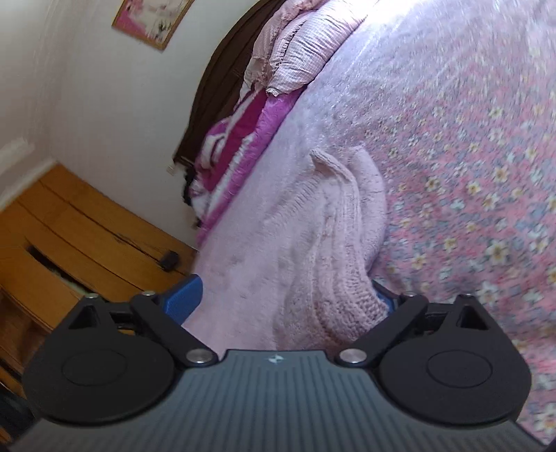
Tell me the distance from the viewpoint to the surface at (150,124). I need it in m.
2.04

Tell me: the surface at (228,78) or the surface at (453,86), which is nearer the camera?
surface at (453,86)

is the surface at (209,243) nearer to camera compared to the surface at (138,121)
yes

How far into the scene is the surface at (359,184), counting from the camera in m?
0.19

